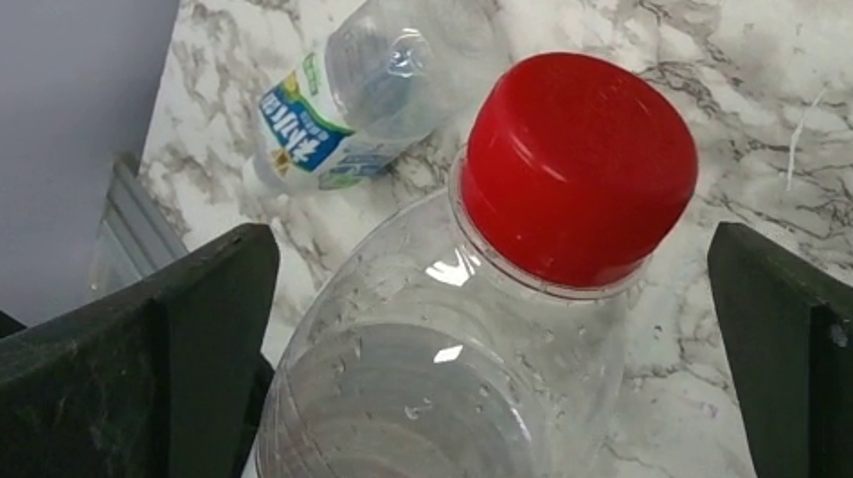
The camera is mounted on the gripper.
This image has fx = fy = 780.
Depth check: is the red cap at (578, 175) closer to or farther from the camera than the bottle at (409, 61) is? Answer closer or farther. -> Closer.
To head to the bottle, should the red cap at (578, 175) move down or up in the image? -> Up.
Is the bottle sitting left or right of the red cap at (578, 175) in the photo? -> Left.
